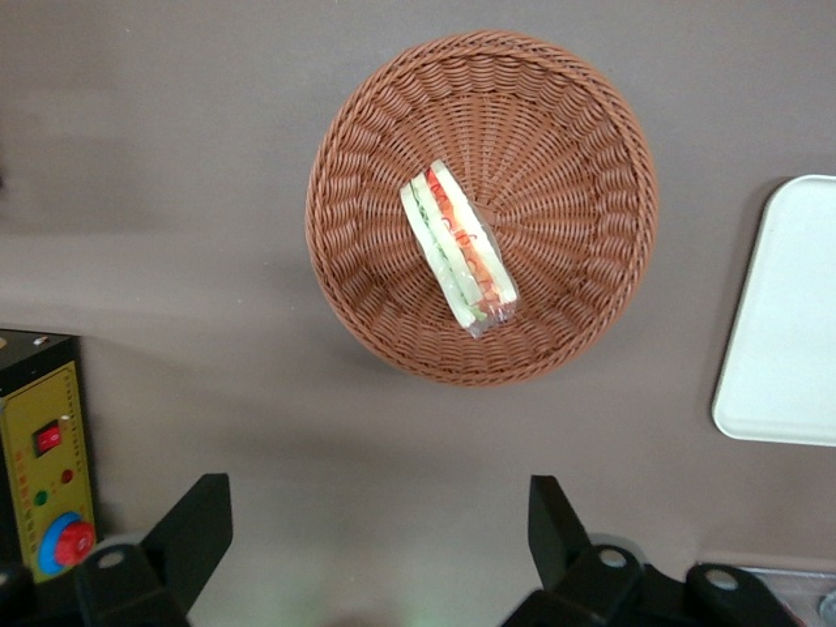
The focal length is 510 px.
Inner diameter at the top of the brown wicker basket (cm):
27.3 cm
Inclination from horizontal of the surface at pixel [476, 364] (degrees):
55 deg
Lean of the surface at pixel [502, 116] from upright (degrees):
84 deg
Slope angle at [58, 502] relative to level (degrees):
90 deg
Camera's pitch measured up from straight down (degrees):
16 deg
